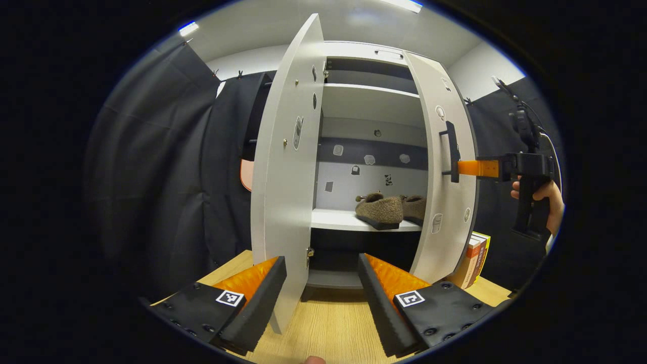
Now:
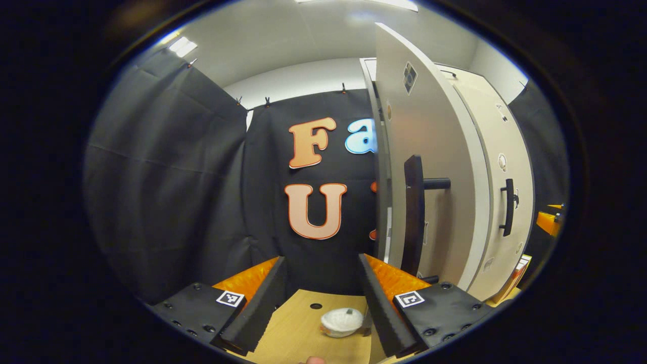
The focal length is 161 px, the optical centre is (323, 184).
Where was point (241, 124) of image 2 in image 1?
[213, 91]
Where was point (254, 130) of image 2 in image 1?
[222, 98]
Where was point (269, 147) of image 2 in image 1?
[231, 113]
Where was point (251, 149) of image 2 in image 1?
[216, 114]
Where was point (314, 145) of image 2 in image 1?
hidden
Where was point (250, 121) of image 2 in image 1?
[221, 89]
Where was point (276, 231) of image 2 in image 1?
[229, 190]
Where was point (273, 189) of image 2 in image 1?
[230, 150]
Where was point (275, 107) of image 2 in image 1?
[245, 80]
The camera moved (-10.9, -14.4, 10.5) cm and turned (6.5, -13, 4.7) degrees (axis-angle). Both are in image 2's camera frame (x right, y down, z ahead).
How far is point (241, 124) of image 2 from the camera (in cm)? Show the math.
Match in image 1: (213, 91)
Lens distortion: too large to triangulate
Depth ≈ 99.1 cm
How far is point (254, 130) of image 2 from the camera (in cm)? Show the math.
Match in image 1: (222, 98)
Lens distortion: too large to triangulate
Depth ≈ 103.5 cm
